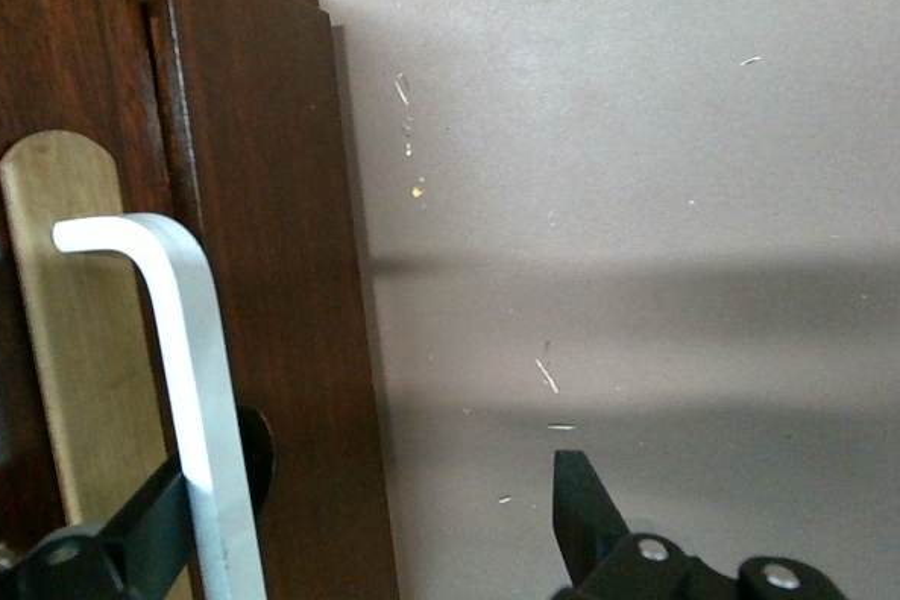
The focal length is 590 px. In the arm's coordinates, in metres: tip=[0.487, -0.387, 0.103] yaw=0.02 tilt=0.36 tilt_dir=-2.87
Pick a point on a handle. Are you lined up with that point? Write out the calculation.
Handle: pixel (163, 249)
Where the gripper would land: (479, 337)
Offset right in the image ~ -0.033 m
Offset up in the image ~ 0.067 m
Image right, in the arm's axes = (cos(yaw), sin(yaw)) = (cos(0.02), sin(0.02)) = (1.000, 0.020)
Image up, in the arm's axes = (-sin(yaw), cos(yaw)) = (-0.020, 1.000)
Move = offset right * image right + offset up * image up = -0.033 * (1.000, 0.020) + 0.067 * (-0.020, 1.000) = (-0.034, 0.066) m
New position = tip + move = (0.487, -0.387) + (-0.034, 0.066) = (0.453, -0.321) m
Length of the move = sqrt((-0.034)**2 + 0.066**2) = 0.074 m
Lined up (within 0.02 m)? 0.074 >= 0.02, so no
